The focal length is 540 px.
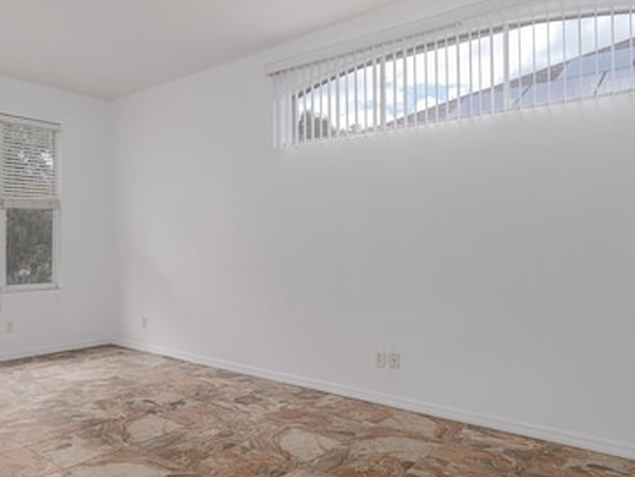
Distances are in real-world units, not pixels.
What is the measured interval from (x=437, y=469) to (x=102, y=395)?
2370 mm

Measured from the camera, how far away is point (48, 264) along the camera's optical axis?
5210 mm

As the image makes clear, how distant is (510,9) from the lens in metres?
3.42

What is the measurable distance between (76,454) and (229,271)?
2231mm

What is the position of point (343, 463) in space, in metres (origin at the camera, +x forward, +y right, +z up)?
(2.91, 0.11, -1.16)

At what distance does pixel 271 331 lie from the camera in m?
4.53

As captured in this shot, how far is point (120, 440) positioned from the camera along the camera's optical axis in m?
3.02

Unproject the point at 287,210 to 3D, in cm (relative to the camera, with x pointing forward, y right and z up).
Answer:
(442, -27, 24)

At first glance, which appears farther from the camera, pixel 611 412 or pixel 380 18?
pixel 380 18

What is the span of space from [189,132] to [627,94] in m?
3.46

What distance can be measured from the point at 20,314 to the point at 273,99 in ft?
10.5

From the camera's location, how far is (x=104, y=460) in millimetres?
2753

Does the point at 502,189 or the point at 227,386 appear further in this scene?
the point at 227,386

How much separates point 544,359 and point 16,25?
13.7ft

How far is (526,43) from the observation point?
11.2ft

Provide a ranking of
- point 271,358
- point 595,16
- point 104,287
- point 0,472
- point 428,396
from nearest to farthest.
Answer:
point 0,472 < point 595,16 < point 428,396 < point 271,358 < point 104,287

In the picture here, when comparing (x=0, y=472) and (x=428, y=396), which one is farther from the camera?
(x=428, y=396)

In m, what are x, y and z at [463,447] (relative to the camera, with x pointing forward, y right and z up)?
(3.22, 0.77, -1.15)

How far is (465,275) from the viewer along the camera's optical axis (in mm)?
3657

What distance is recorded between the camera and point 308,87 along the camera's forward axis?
430 centimetres

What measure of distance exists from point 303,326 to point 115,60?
283cm

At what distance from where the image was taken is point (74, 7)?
11.1ft

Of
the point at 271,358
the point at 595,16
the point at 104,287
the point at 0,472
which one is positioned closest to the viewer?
the point at 0,472
